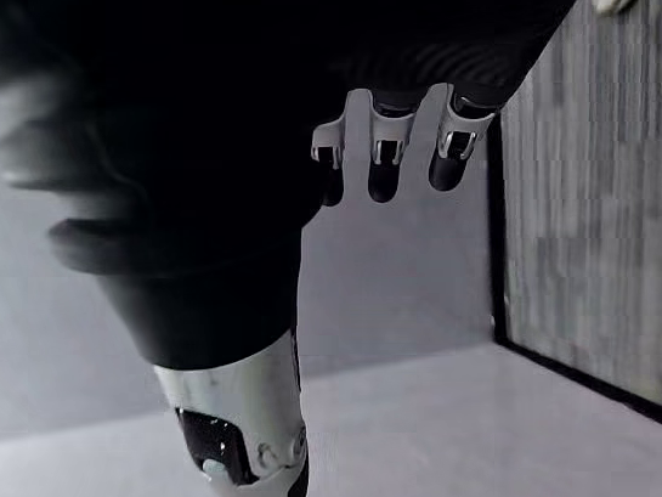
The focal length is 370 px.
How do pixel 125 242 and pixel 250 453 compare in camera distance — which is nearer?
pixel 125 242

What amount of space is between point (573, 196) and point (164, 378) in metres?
0.863

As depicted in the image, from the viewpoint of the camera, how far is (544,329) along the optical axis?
84.4 cm

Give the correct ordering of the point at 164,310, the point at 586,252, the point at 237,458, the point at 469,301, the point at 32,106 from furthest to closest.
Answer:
the point at 469,301 > the point at 586,252 > the point at 237,458 > the point at 164,310 > the point at 32,106

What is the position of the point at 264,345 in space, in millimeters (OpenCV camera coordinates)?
(-16, 23, 86)

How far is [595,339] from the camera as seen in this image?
28.53 inches

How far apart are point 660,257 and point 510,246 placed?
13.26 inches

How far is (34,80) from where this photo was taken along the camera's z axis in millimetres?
49

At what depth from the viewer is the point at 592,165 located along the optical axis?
0.713 metres

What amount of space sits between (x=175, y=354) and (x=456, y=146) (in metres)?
0.142

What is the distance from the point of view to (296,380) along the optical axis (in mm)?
102

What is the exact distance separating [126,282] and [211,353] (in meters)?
0.025

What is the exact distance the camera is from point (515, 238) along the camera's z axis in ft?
2.970

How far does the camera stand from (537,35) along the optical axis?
74 millimetres

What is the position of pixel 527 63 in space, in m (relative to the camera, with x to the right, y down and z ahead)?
(0.042, -0.040, 0.083)

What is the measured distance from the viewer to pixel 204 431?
0.091m

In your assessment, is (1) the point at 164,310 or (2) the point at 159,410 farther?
(2) the point at 159,410

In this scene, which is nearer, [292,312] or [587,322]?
[292,312]

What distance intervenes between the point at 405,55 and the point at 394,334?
88.3 centimetres

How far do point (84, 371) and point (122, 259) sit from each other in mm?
924

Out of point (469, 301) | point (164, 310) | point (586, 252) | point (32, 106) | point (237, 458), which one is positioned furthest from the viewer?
point (469, 301)

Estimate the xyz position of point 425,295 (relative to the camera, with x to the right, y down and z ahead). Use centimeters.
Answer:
(23.5, 11.8, 91.5)

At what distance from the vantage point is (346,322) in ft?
2.875
